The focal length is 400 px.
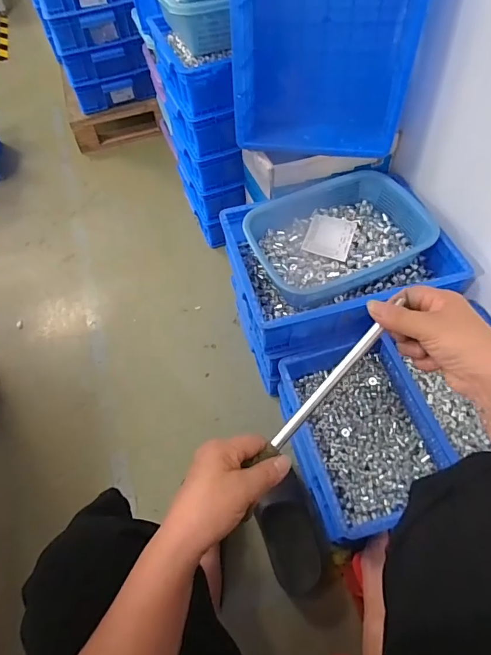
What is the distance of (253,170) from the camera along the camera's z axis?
2.923 feet

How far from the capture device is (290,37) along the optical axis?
2.480 ft

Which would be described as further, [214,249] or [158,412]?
[214,249]

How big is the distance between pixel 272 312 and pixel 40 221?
971mm

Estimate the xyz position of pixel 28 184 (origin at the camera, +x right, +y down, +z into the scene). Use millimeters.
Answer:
(-798, -525, 1410)

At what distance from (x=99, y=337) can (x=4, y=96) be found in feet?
5.074

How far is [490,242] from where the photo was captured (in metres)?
0.737

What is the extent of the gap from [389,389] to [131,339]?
63.5 cm

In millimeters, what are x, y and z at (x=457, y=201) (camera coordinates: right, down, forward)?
(401, -242, 768)

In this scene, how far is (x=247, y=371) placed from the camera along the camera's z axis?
1.013m

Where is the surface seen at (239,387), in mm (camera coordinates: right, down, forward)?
(-18, 143, 996)

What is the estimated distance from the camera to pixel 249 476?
0.369 meters

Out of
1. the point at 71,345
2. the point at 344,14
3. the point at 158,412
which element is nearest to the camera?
the point at 344,14

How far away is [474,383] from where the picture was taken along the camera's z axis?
349 millimetres

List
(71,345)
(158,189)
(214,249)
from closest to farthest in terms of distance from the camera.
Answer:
(71,345), (214,249), (158,189)

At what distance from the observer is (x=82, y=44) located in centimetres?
123.4

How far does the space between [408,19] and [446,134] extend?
211mm

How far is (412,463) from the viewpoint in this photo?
73.6 centimetres

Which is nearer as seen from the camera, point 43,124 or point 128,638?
point 128,638

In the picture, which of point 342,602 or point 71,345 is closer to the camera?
point 342,602

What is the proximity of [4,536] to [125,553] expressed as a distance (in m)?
0.578

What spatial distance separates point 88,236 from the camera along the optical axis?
50.93 inches

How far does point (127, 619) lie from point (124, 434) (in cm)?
63.2
